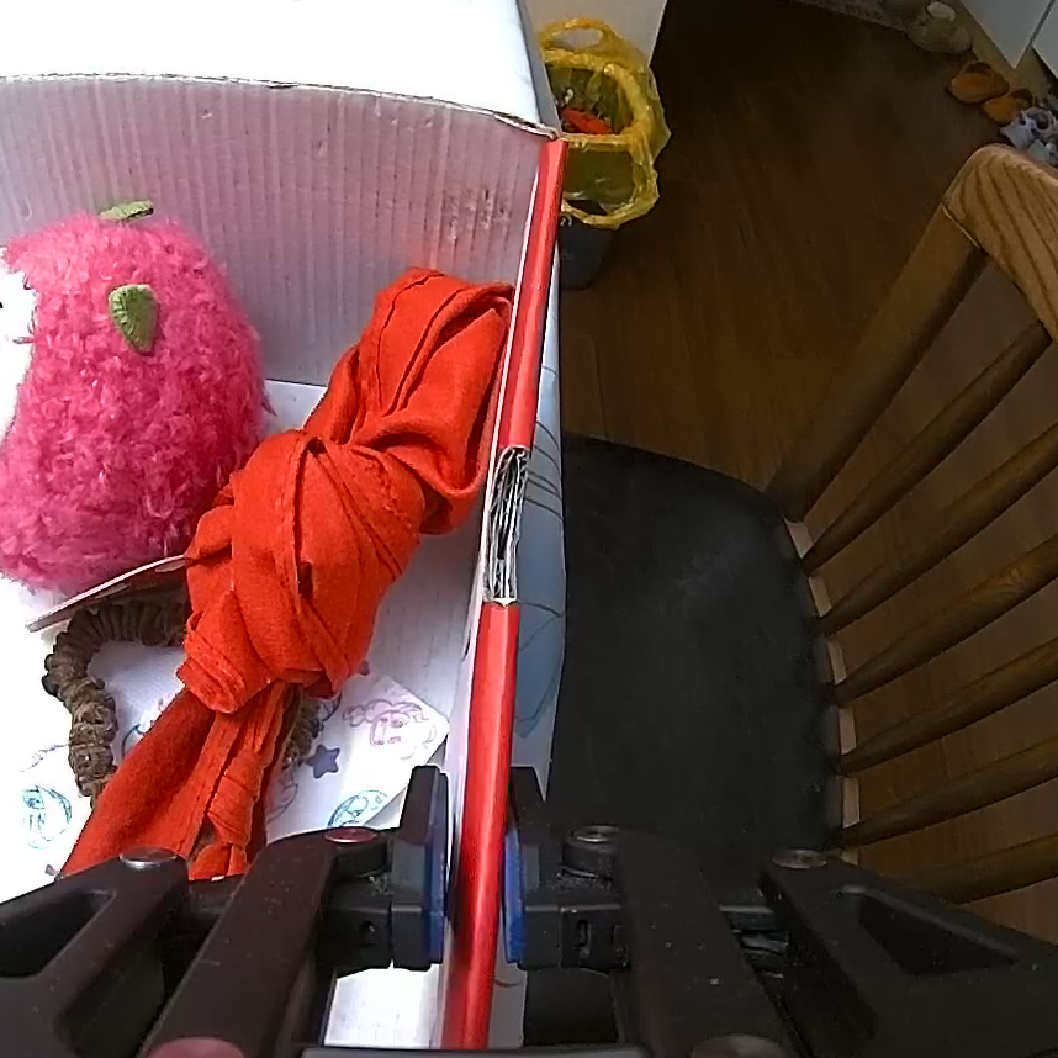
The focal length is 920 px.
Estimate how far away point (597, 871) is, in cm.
9.8
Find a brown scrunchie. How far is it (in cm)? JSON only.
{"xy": [83, 697], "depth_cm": 21.6}
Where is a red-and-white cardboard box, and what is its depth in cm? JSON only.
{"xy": [109, 153], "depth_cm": 19.3}
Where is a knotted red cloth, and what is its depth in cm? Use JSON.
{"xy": [329, 511], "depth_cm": 18.7}
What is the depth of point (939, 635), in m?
0.482
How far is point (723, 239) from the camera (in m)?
1.288
